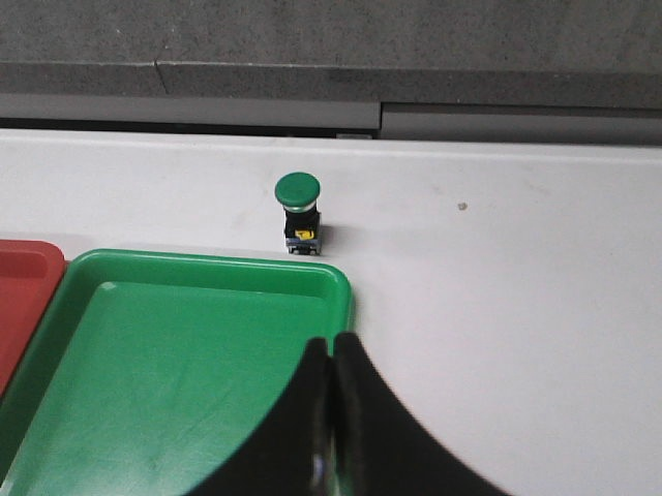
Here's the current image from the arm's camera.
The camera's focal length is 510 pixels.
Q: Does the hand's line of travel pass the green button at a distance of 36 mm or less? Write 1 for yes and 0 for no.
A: 0
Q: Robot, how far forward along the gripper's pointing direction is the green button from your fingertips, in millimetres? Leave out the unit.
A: 310
